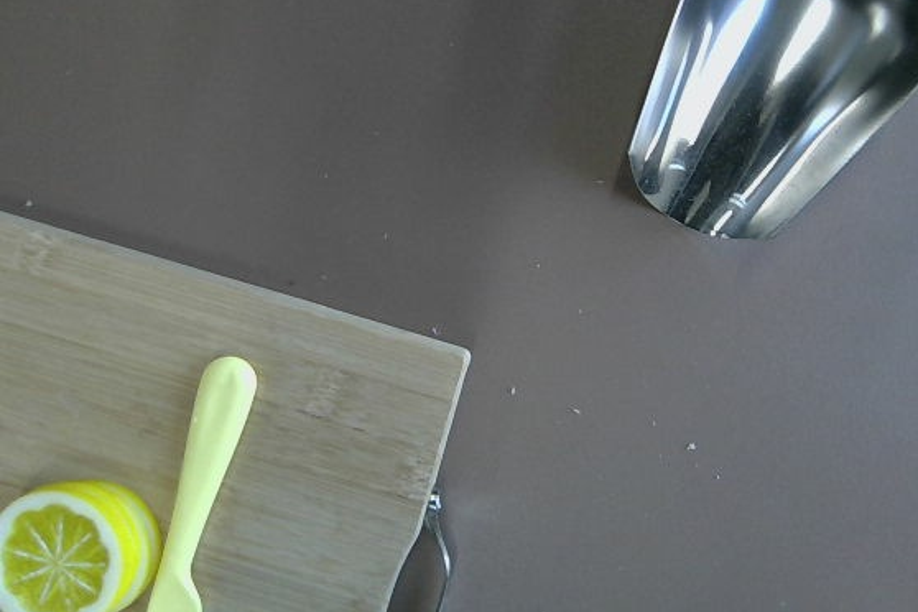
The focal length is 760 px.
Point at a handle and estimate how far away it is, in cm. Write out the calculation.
Position in the image: (224, 392)
Opposite edges: (167, 567), (237, 357)
Size in pixels = √((237 − 167)² + (567 − 357)²) = 221 px
Physical size ≈ 9.4 cm
Distance from the camera = focal length × physical size ÷ size in pixels = 760 × 9.4 ÷ 221 = 32.3 cm
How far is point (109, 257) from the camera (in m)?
0.318
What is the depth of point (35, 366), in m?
0.320
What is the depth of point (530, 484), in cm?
33.4
